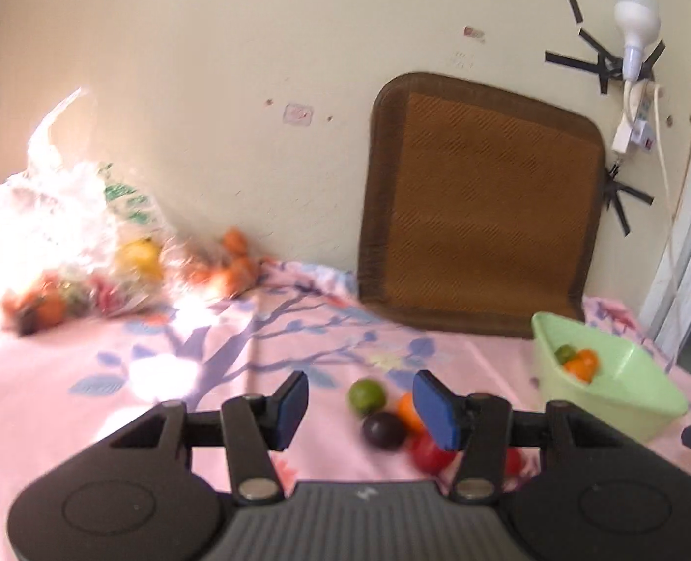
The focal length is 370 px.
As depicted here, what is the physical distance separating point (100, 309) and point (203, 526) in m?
0.317

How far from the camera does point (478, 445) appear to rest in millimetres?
71

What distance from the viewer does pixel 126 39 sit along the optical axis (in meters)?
0.334

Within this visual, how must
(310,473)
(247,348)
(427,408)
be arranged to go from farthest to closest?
(247,348)
(310,473)
(427,408)

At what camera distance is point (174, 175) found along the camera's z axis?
1.373 feet

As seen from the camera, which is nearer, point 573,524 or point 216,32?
point 573,524

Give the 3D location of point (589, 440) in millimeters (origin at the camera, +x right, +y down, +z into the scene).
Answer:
(59, 39, 69)

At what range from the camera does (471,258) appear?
484 millimetres

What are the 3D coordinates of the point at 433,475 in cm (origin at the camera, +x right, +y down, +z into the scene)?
(5.5, 12.5, 20.6)

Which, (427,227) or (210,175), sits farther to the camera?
(427,227)

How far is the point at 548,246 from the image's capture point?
19.23 inches

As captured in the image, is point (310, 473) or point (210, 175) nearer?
point (310, 473)

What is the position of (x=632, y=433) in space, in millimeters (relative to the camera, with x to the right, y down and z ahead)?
(267, 141, 241)

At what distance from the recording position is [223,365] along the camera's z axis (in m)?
0.272

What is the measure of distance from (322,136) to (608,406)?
1.380ft

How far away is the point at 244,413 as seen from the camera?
0.089 metres

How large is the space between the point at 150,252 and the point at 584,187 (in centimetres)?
58.3

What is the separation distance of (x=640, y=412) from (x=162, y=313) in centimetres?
45.1

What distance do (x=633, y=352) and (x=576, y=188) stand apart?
0.843 ft

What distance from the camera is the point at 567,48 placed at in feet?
1.285

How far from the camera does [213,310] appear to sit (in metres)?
0.351

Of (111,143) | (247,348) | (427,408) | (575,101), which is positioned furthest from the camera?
(575,101)

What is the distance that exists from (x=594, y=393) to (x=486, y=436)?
0.238 m
